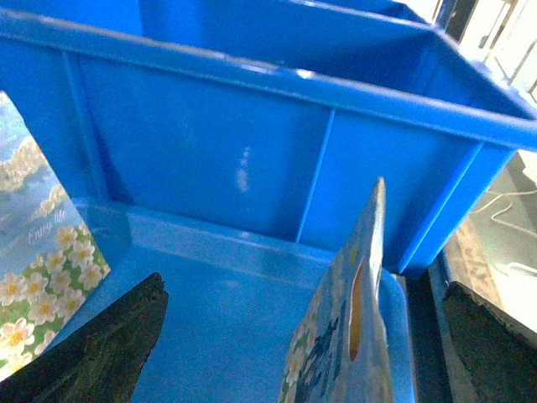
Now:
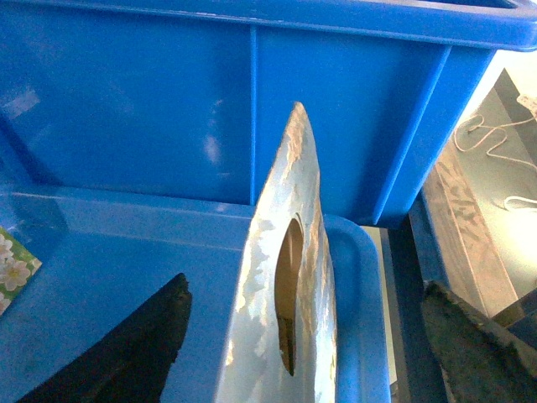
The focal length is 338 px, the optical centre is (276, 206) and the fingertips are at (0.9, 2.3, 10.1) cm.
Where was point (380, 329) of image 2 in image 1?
[406, 359]
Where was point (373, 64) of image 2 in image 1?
[421, 147]
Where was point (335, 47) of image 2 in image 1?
[393, 132]
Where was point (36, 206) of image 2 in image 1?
[110, 219]
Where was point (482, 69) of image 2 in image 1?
[504, 161]
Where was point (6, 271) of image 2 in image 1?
[86, 272]
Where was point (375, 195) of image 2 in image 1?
[404, 248]
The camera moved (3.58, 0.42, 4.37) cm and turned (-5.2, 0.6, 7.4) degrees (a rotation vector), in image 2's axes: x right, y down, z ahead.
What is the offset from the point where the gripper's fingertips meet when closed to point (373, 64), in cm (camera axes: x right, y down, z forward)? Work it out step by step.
Same point in image 1: (421, 147)
Lens distortion: small
Corrected for the turn = (421, 147) rotated by (5.2, -0.6, -7.4) degrees = (409, 97)
Shift in x = 409 - 373 = 36 px
Pixels from centre = 409 - 276 = 133 px
Depth = (focal length · move right - pixels from centre · move ahead) / shift = (338 · 3.58 - 133 · 4.37) / 36 = (1210.04 - 581.21) / 36 = 628.83 / 36 = 17.5 cm
Right of the camera = (x - centre x) · depth / focal length = (373 - 276) · 17.5 / 338 = 5.0 cm
Down from the camera = (y - centre y) · depth / focal length = (64 - 206) · 17.5 / 338 = -7.4 cm
Offset = (right, down, depth) - fingertips = (5.0, -7.4, 17.5) - (0.9, 2.3, 10.1) = (4.1, -9.7, 7.4) cm
Is that point where the fingertips would close? no
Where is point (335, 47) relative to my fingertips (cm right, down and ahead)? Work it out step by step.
Same point in image 1: (393, 132)
Lens distortion: small
Corrected for the turn = (393, 132) rotated by (5.2, -0.6, -7.4) degrees = (379, 85)
Shift in x = 379 - 335 = 44 px
Pixels from centre = 379 - 276 = 103 px
Depth = (focal length · move right - pixels from centre · move ahead) / shift = (338 · 3.58 - 103 · 4.37) / 44 = (1210.04 - 450.11) / 44 = 759.93 / 44 = 17.3 cm
Right of the camera = (x - centre x) · depth / focal length = (335 - 276) · 17.3 / 338 = 3.0 cm
Down from the camera = (y - centre y) · depth / focal length = (47 - 206) · 17.3 / 338 = -8.1 cm
Offset = (right, down, depth) - fingertips = (3.0, -8.1, 17.3) - (0.9, 2.3, 10.1) = (2.1, -10.4, 7.2) cm
Is that point where the fingertips would close? no
